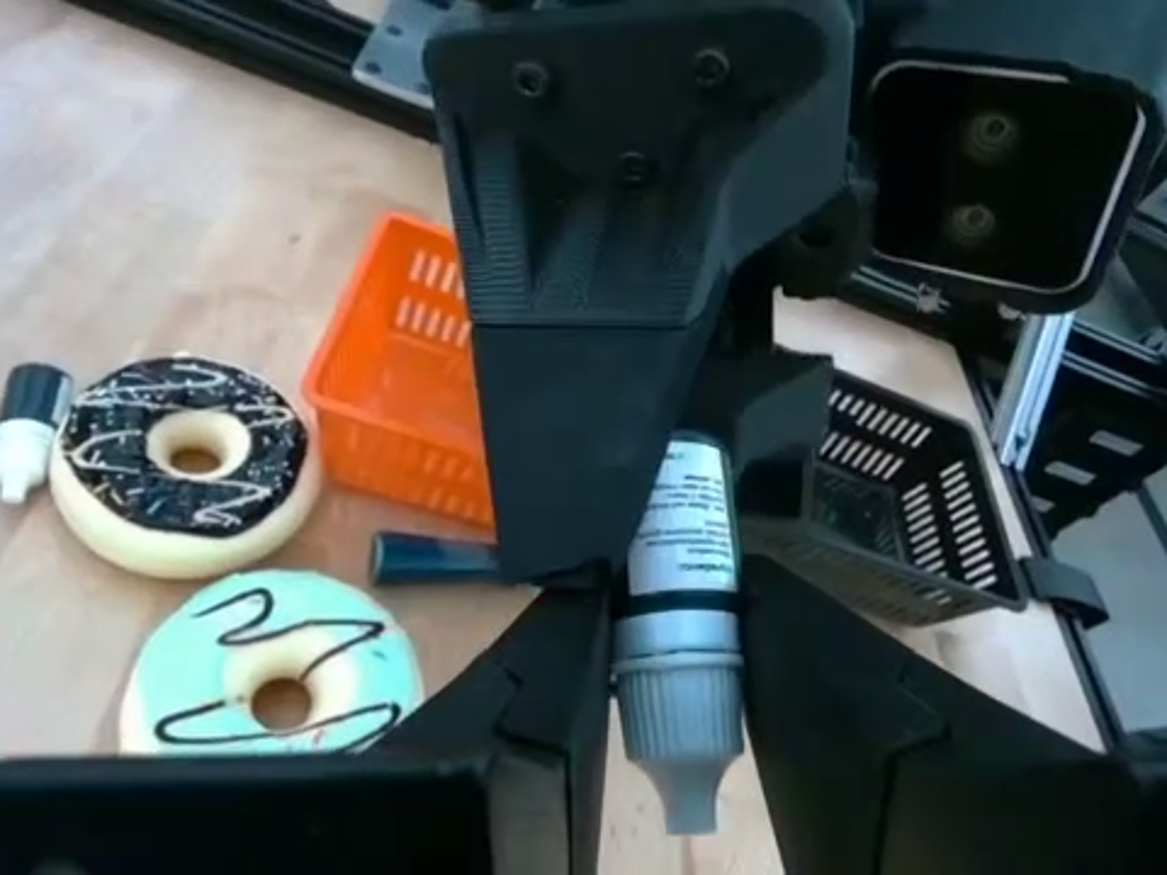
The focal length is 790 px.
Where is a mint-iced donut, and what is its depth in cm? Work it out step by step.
Pixel: (273, 662)
Opposite edges: (135, 664), (415, 658)
Apparent span = sqrt((415 - 135)^2 + (664 - 658)^2) = 280 px
True span ≈ 7.7 cm
Depth = focal length * true span / apparent span = 790 * 7.7 / 280 = 21.7 cm
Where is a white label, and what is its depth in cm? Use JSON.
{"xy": [679, 526], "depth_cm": 10.1}
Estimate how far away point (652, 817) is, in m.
0.27
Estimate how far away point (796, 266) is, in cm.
15.5
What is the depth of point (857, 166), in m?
0.14
